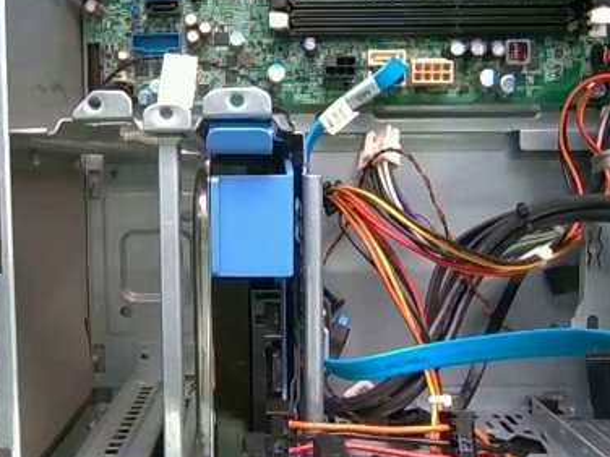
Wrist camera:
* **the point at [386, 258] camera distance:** 10.2in
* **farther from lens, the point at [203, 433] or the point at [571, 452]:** The point at [571, 452]
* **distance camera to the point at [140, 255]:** 12.6in
